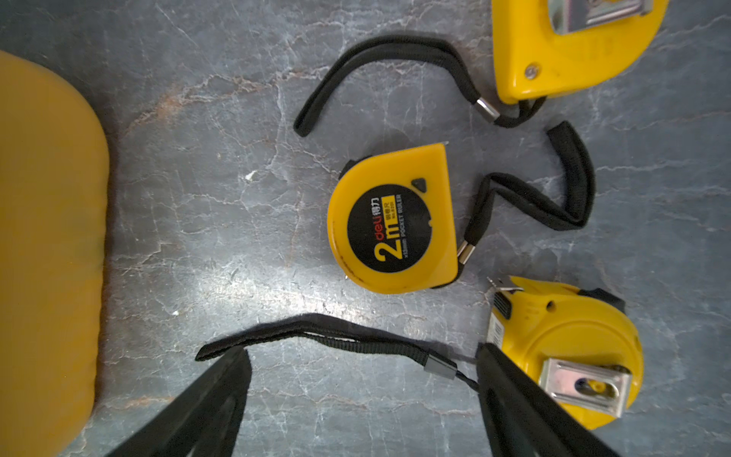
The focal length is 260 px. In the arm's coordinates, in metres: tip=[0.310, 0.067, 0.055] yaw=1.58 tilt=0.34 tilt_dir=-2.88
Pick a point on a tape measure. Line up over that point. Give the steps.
Tape measure: pixel (564, 332)
Spot straight below the gripper: (370, 306)
Offset right in the picture ≈ 0.084 m
Offset up in the picture ≈ 0.006 m (measured parallel to the ground, though from here the point appears below the landing spot)
Picture right, in the arm's axes = (cos(yaw), sin(yaw)) = (cos(1.58), sin(1.58)) = (-0.009, 1.000)
Picture up, in the arm's axes = (-sin(yaw), cos(yaw)) = (-1.000, -0.009)
Move = offset right × picture right + offset up × picture up = 0.084 × (-0.009, 1.000) + 0.006 × (-1.000, -0.009) = (-0.007, 0.084) m
New position = tip + move = (0.310, 0.067) + (-0.007, 0.084) = (0.303, 0.151) m
Length of the move = √((-0.007)² + 0.084²) = 0.084 m
Lined up already (within 0.02 m)? 0.084 ≥ 0.02, so no
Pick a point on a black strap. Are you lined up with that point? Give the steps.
Black strap: pixel (427, 50)
Spot straight below the gripper: (370, 306)
Offset right in the picture ≈ 0.026 m
Offset up in the picture ≈ 0.121 m
Picture right, in the arm's axes = (cos(yaw), sin(yaw)) = (cos(1.58), sin(1.58)) = (-0.009, 1.000)
Picture up, in the arm's axes = (-sin(yaw), cos(yaw)) = (-1.000, -0.009)
Move = offset right × picture right + offset up × picture up = 0.026 × (-0.009, 1.000) + 0.121 × (-1.000, -0.009) = (-0.121, 0.025) m
New position = tip + move = (0.310, 0.067) + (-0.121, 0.025) = (0.189, 0.092) m
Length of the move = √((-0.121)² + 0.025²) = 0.124 m
Lined up (within 0.02 m)? 0.124 ≥ 0.02, so no
